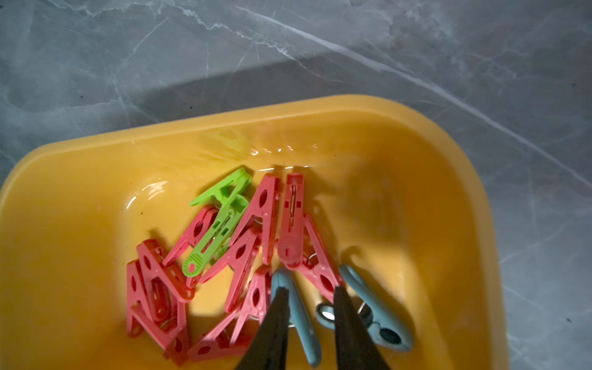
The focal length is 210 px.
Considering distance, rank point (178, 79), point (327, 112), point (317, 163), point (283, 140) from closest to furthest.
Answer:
point (327, 112), point (283, 140), point (317, 163), point (178, 79)

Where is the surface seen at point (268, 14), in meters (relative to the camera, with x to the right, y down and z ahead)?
(-0.027, -0.116, 0.156)

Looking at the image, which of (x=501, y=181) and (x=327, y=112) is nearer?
(x=327, y=112)

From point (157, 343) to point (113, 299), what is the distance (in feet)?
0.153

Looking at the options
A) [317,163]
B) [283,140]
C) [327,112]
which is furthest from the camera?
[317,163]

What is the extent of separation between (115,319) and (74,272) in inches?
1.86

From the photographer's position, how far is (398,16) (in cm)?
13.8

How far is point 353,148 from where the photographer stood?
126mm

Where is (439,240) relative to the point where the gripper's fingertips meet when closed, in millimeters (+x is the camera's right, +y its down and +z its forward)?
(64, -24, 4)

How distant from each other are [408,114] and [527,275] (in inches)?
5.05

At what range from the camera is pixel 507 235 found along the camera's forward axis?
125 millimetres

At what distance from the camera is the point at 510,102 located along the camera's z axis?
0.125 m

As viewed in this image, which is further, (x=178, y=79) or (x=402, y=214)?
(x=178, y=79)

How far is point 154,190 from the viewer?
0.555ft

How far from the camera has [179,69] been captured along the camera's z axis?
170 mm

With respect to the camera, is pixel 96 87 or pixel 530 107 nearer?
pixel 530 107

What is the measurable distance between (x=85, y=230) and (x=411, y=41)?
0.830 feet

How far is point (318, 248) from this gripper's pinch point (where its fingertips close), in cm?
4.2

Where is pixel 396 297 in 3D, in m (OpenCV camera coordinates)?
(0.059, 0.069, 0.132)

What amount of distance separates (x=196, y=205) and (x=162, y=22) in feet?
0.481

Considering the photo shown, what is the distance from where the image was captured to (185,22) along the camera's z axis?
0.556ft

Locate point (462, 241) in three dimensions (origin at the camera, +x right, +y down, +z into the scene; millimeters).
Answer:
(61, 22, 80)

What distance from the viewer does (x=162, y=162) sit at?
0.139 meters

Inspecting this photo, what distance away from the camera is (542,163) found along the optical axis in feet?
0.400

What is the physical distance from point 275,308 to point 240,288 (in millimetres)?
83

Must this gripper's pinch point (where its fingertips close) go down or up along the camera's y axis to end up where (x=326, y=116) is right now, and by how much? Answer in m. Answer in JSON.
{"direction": "up", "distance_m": 0.076}

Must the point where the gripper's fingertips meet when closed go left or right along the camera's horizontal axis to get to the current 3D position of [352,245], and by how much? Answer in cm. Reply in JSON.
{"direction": "right", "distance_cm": 3.2}
